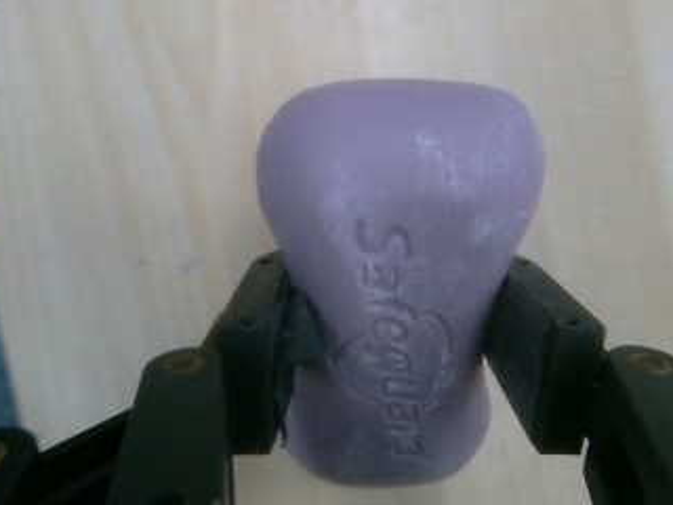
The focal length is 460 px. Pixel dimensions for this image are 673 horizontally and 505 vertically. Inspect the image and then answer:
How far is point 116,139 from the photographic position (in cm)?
12.4

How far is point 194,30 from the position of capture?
12.5 cm

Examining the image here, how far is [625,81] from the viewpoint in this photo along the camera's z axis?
5.29 inches

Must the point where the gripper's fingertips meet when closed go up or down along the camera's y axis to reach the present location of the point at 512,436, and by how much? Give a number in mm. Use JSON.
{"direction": "down", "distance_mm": 48}

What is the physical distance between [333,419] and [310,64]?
3.69 inches

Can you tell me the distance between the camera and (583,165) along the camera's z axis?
0.440 feet

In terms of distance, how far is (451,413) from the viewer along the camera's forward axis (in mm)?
84

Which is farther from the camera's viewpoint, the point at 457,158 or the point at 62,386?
the point at 62,386

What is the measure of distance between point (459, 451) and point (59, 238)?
0.112 meters

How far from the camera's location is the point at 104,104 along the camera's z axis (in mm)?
123

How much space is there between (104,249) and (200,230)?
2.6cm

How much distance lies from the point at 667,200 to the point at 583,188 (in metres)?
0.028

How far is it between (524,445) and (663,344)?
0.176 ft

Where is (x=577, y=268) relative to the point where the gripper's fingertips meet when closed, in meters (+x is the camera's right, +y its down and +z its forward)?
(0.060, -0.002, 0.023)

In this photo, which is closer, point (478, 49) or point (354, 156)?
point (354, 156)

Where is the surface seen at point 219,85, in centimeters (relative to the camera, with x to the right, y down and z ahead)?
(-3.2, -4.6, 12.5)

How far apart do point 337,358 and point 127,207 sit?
3.06 inches

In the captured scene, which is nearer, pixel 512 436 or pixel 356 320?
pixel 356 320

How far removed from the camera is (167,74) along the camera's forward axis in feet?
0.408

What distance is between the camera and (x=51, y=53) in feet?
0.400

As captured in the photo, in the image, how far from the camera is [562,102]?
5.24 inches

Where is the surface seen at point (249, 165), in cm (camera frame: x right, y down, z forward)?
(-2.4, -2.4, 12.7)

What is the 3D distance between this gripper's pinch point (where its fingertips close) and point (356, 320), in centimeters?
3.7

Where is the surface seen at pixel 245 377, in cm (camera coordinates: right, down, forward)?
(-1.4, 1.9, 6.9)

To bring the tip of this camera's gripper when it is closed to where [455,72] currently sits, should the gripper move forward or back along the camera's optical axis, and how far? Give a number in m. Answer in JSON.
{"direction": "forward", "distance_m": 0.018}
